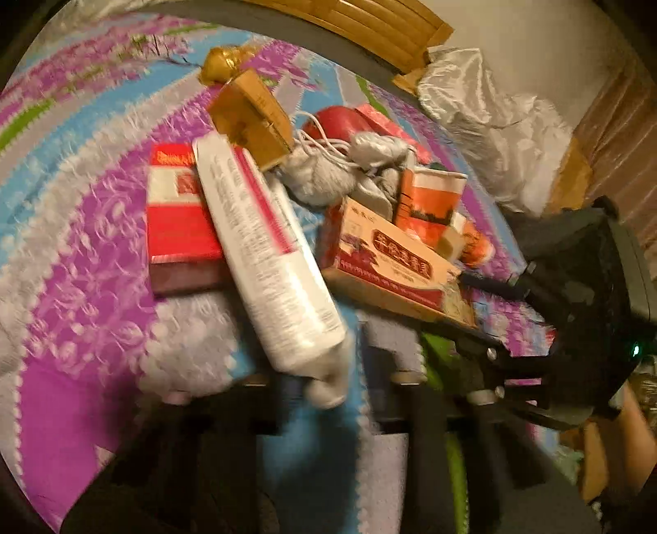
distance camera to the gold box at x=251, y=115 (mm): 120
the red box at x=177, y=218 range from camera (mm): 92
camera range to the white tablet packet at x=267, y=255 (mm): 102
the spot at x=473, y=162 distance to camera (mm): 977
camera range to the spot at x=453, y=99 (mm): 858
